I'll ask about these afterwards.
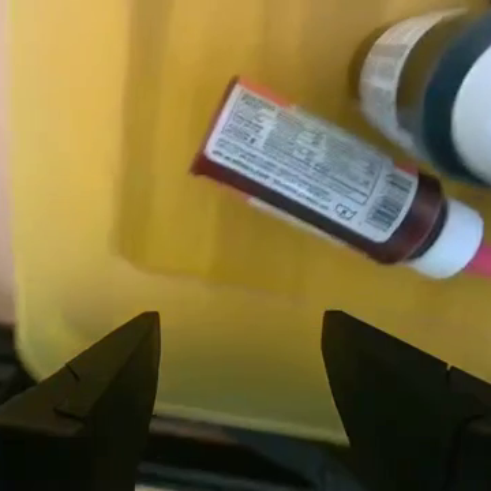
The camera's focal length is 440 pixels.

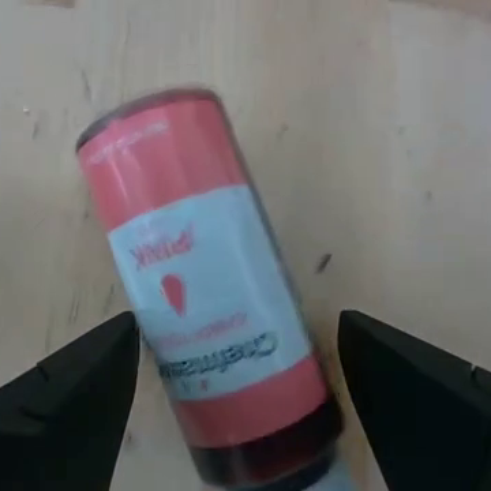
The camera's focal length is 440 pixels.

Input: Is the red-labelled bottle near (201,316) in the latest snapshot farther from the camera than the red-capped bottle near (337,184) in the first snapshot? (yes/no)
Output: no
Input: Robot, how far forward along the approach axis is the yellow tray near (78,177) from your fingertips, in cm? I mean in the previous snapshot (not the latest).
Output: 8
